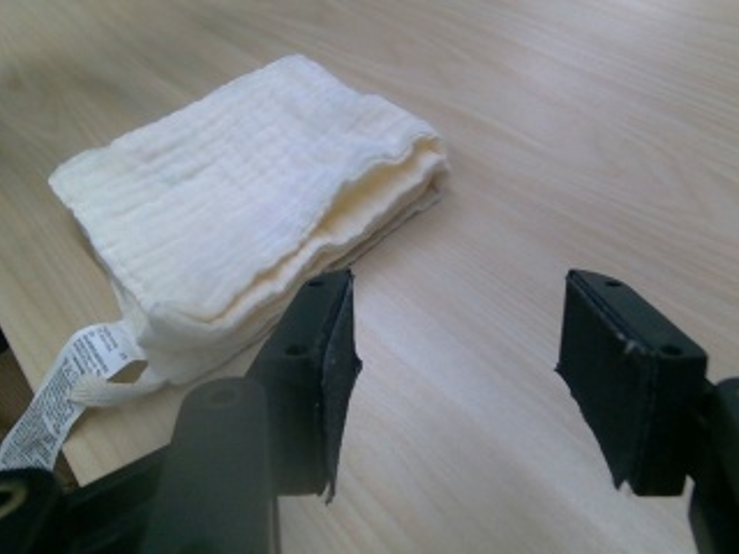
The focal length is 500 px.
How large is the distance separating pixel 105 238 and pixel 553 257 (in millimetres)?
188

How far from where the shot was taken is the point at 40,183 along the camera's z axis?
0.290m

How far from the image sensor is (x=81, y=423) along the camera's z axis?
193 mm

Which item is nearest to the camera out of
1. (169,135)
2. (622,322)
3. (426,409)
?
(622,322)

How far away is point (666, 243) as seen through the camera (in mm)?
186

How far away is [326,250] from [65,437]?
0.381 feet

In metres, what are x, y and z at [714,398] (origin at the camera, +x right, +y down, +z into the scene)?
(0.046, 0.016, 0.063)

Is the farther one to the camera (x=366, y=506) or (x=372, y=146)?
(x=372, y=146)

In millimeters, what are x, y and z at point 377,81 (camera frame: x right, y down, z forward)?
(5, -110, 283)

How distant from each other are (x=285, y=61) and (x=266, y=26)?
8.9 centimetres

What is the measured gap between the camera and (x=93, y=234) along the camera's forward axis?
0.226 m

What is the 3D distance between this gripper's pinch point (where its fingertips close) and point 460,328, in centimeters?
7.5

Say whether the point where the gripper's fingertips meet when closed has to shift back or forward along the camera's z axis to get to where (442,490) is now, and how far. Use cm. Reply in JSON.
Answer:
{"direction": "forward", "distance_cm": 4.1}

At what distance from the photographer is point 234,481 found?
56 mm

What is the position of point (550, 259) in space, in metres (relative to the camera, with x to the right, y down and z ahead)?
(0.072, -0.007, 0.193)

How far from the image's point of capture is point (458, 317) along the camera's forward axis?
0.610ft

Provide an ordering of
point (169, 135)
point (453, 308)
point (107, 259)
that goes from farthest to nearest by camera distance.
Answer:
point (169, 135) → point (107, 259) → point (453, 308)

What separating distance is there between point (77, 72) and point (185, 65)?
0.269 ft

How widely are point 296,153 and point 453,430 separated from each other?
148 millimetres

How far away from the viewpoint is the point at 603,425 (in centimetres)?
7.9

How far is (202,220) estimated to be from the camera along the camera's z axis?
22.9cm

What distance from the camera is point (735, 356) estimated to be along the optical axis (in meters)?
0.156

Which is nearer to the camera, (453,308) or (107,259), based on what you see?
(453,308)

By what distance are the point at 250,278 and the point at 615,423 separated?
0.152 meters

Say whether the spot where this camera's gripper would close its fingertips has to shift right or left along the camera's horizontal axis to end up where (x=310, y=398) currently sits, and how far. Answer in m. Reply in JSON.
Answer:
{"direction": "left", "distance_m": 0.027}

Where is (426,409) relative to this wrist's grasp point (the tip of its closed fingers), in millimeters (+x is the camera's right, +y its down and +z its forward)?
(0, 38, 57)
